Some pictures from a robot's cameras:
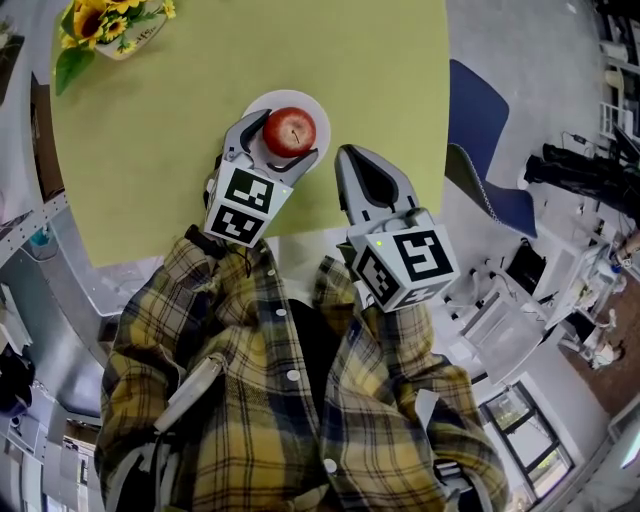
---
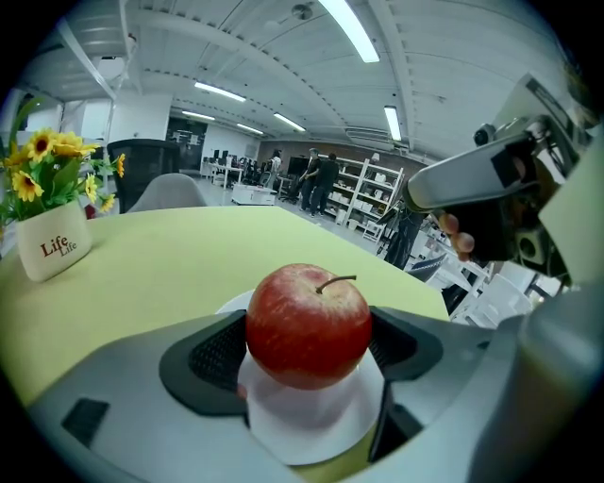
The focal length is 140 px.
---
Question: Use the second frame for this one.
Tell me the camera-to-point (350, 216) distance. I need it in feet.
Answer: 13.5 ft

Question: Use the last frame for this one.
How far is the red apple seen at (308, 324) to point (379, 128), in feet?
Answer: 14.7 ft

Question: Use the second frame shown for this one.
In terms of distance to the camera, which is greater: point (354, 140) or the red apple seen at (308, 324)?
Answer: point (354, 140)

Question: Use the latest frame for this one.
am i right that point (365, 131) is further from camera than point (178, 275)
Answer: yes

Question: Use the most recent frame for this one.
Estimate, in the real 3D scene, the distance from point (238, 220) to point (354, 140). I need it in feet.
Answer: 15.7 ft

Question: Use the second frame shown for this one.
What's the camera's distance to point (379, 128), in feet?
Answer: 9.4 ft

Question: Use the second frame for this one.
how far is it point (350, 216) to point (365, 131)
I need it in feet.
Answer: 8.1 ft

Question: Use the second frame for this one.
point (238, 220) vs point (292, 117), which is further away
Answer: point (292, 117)

